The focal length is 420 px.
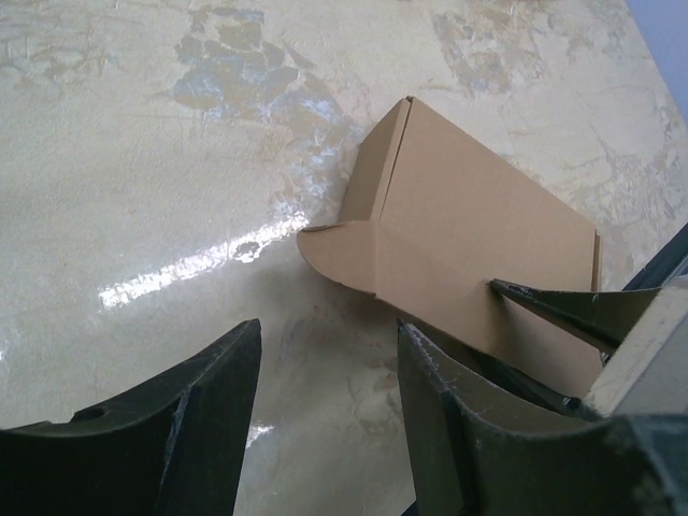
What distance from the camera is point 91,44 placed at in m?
0.21

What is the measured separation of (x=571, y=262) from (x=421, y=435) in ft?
0.76

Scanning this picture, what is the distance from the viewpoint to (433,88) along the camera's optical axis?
33.0 centimetres

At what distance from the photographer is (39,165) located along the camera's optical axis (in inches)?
7.50

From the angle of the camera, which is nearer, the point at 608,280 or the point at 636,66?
the point at 608,280

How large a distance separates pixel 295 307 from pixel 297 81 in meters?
0.15

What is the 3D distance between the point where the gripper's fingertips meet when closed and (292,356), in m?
0.09

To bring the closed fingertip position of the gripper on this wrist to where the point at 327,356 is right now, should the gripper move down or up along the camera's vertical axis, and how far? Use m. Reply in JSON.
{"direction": "down", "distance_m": 0.029}

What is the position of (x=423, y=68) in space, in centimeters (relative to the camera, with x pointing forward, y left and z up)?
(33.1, -5.7, 15.3)

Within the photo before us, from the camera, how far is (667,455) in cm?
3.1

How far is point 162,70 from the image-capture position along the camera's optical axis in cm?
22.9

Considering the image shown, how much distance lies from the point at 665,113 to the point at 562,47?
0.661 feet

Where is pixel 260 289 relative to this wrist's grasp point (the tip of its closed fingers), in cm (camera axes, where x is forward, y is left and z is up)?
(7.9, 4.1, 0.9)

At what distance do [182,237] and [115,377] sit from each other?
0.07m

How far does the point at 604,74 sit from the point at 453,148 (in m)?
0.36

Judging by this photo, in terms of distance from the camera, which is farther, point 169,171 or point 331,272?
point 169,171

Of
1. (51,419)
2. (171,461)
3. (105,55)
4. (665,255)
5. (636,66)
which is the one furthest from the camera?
(636,66)

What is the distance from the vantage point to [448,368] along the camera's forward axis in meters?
0.10

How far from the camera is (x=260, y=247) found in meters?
0.23

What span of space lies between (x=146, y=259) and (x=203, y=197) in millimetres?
44

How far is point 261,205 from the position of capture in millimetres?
238

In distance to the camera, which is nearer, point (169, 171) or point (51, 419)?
point (51, 419)

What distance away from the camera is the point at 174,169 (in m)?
0.22

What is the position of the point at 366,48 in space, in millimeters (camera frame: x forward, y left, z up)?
(305, -11, 156)

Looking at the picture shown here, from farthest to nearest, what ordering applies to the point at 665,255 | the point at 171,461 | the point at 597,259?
the point at 665,255, the point at 597,259, the point at 171,461

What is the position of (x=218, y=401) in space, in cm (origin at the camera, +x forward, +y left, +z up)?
(10.0, 3.2, -3.3)

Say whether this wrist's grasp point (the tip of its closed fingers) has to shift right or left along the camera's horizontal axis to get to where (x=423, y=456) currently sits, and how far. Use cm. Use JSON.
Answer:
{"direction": "right", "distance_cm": 2.5}
